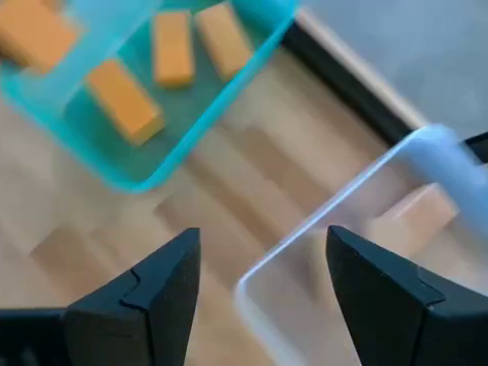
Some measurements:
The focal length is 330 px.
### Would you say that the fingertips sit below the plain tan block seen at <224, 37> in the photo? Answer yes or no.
yes

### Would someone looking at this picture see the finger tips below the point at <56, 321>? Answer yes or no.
no

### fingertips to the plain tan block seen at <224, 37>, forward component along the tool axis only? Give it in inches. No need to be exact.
8

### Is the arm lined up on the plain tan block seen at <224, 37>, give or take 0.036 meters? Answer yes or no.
no

